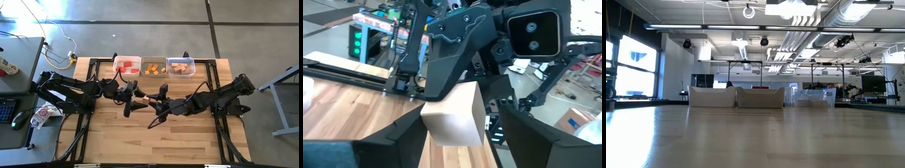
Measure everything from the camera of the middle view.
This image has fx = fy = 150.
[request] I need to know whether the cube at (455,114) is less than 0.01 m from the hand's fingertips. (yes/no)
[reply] no
